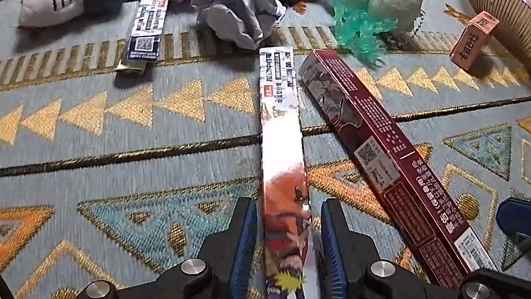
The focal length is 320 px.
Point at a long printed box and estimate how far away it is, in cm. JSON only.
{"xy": [422, 210], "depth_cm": 12.8}
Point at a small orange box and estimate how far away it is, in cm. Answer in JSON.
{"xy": [479, 28], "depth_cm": 20.7}
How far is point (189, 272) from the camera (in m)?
0.08
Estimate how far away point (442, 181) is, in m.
0.16
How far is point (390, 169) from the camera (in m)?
0.14
